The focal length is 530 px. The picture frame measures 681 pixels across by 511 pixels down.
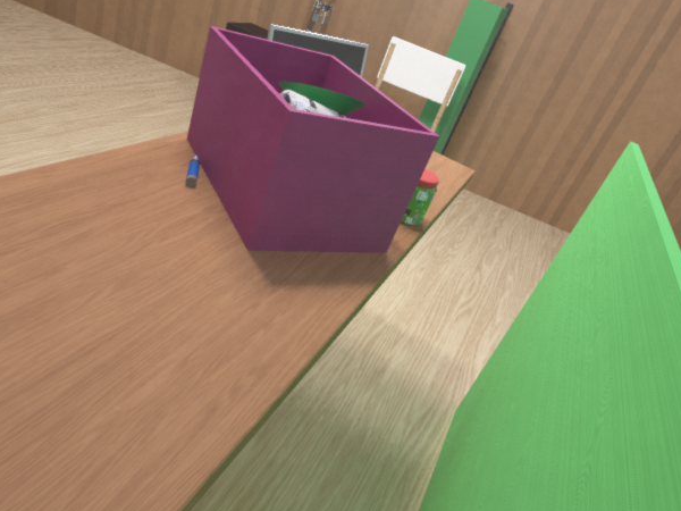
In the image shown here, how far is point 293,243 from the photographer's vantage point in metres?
0.818

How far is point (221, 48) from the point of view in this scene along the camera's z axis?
0.886 meters

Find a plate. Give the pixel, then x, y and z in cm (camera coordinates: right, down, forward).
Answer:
[325,97], at (-2.5, -25.3, 85.0)

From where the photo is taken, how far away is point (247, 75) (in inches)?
31.20

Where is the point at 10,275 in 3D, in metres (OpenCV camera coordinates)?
(-0.366, 0.022, 0.582)

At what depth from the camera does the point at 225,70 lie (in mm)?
872

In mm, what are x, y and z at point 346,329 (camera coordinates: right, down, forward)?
(23, 279, 2013)

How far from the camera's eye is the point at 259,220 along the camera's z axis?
763mm

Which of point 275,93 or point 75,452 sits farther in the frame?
point 275,93

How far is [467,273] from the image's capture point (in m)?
2.749

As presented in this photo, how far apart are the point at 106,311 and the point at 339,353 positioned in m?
1.354

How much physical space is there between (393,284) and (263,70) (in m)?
1.516

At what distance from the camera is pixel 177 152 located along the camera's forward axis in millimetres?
979

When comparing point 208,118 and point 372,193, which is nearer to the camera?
point 372,193

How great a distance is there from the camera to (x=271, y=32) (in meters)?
1.226

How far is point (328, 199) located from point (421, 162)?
16.2 cm

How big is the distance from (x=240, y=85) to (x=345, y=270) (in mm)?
330

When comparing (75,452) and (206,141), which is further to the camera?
(206,141)
